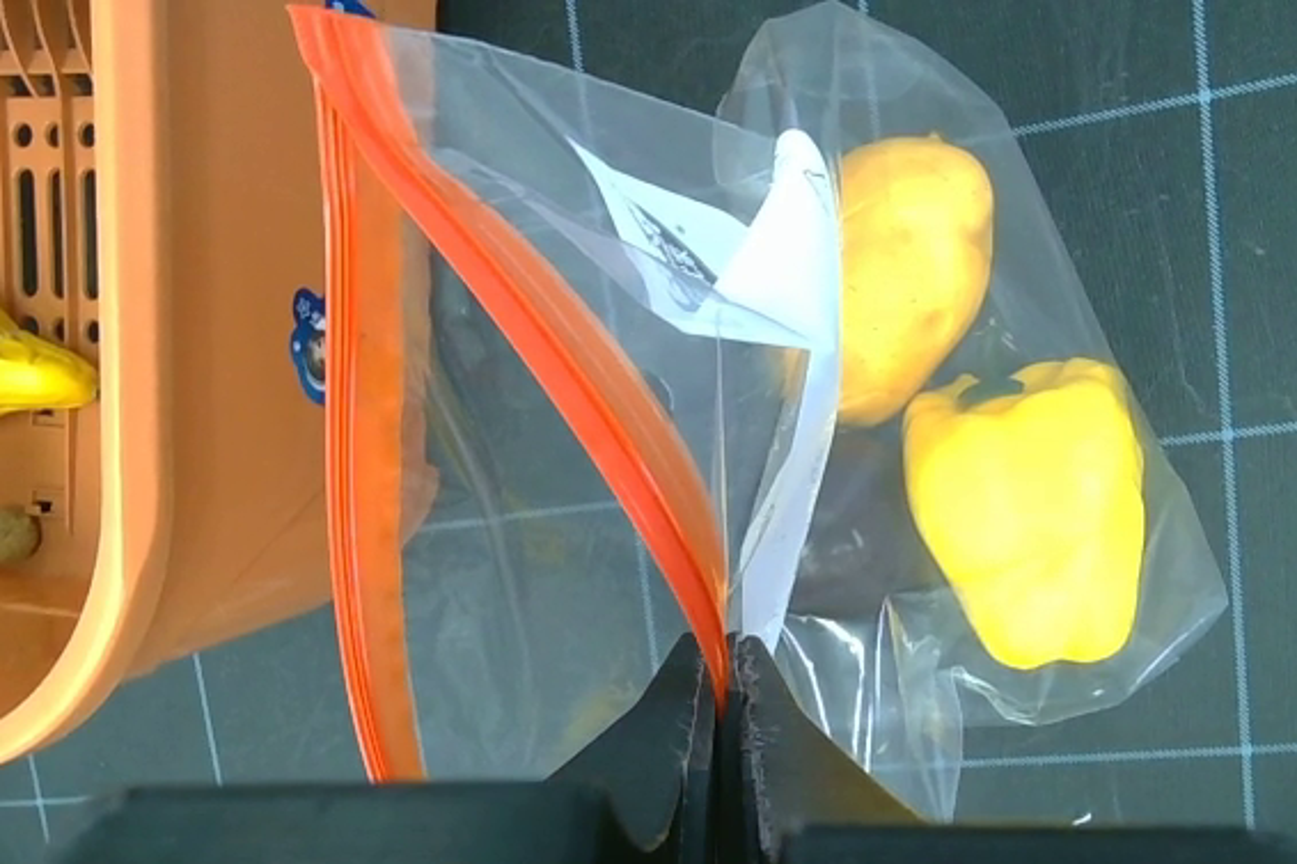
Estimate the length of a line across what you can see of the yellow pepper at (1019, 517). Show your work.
Actual span: about 6.6 cm
Opposite edges: (917, 530), (1145, 503)
Apparent span = sqrt((1145 - 917)^2 + (530 - 503)^2) = 230 px
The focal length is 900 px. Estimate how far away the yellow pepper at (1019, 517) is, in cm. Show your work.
Distance = focal length * actual span / apparent span = 900 * 6.6 / 230 = 25.8 cm
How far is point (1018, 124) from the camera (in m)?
0.29
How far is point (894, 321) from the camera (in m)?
0.26
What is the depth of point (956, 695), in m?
0.31
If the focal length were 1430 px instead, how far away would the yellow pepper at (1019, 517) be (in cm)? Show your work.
Distance = focal length * actual span / apparent span = 1430 * 6.6 / 230 = 41.0 cm
